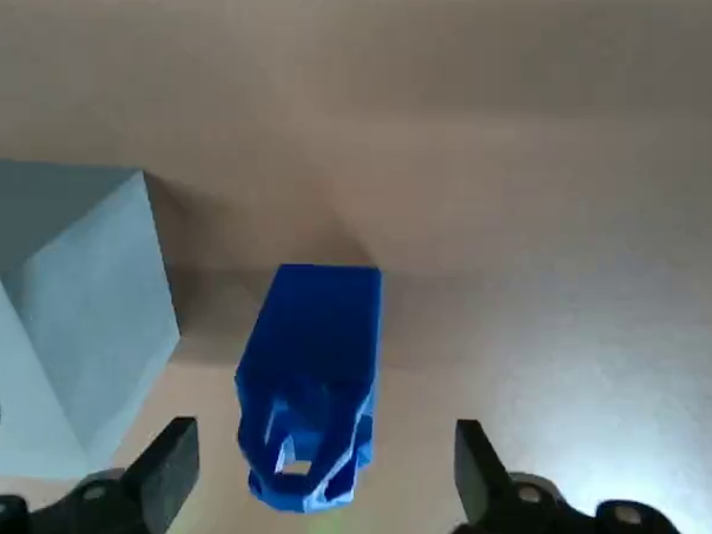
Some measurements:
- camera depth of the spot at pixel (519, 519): 9 centimetres
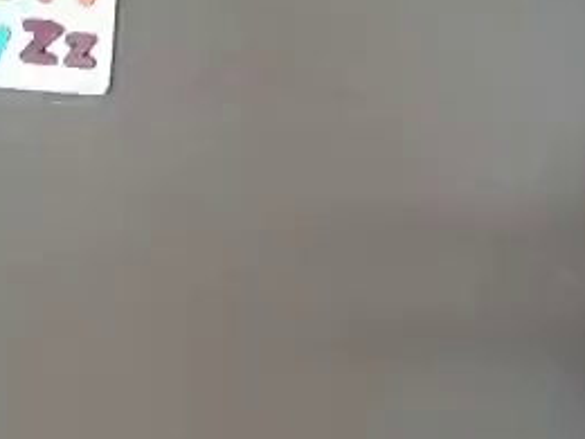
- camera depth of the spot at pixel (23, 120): 64 centimetres
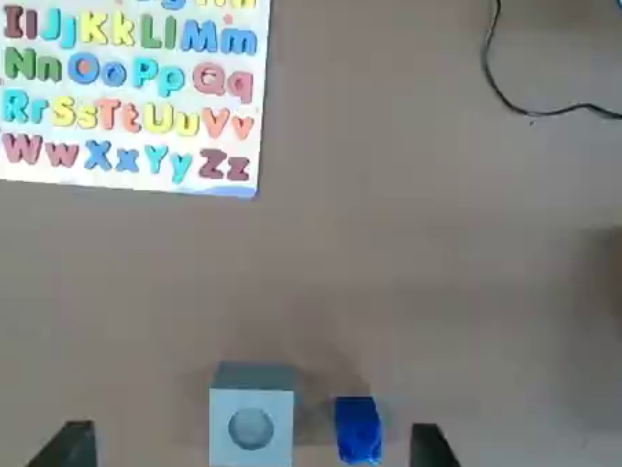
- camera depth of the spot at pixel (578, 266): 64 centimetres
